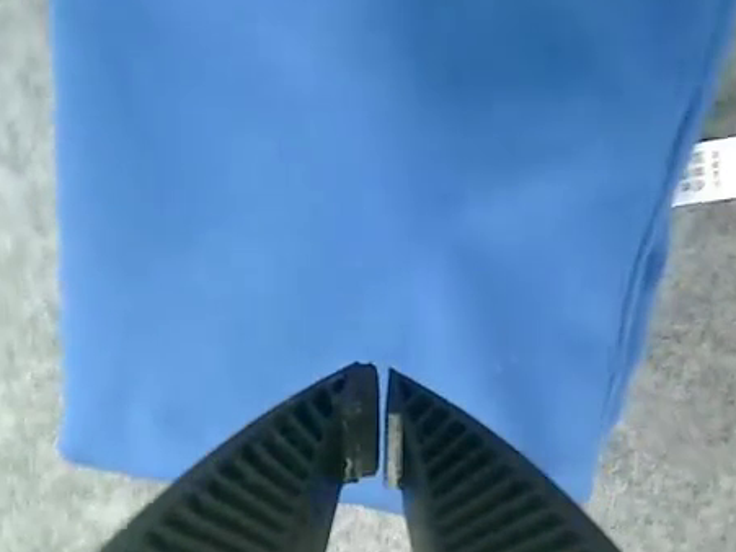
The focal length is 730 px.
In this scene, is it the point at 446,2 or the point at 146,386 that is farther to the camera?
the point at 146,386

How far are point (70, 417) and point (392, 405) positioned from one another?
11.6cm

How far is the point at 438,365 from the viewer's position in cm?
18.0

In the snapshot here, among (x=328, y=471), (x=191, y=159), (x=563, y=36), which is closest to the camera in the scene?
(x=328, y=471)

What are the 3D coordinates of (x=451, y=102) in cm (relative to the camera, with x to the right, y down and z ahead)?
(1.9, -3.9, 16.3)

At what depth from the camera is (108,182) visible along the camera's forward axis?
180 mm

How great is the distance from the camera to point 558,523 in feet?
0.303

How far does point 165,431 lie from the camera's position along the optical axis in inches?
7.83

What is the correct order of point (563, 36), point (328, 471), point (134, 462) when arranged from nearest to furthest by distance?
point (328, 471)
point (563, 36)
point (134, 462)

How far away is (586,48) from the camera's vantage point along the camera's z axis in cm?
15.4

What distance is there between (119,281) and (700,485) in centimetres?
16.5

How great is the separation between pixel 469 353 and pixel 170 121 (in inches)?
3.49

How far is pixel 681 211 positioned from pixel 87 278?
14.8cm

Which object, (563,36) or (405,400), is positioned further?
(563,36)

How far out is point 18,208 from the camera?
20.8 centimetres

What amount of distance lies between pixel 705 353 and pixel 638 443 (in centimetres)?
3.2

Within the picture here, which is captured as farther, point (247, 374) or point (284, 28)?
point (247, 374)

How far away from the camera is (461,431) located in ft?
0.373

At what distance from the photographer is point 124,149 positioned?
17.7 centimetres

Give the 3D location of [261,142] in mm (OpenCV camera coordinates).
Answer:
(-24, -31, 173)

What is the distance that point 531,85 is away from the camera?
0.521 feet

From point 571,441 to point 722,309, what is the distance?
2.09 inches

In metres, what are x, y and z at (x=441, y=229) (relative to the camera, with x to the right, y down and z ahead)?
(0.017, -0.011, 0.172)
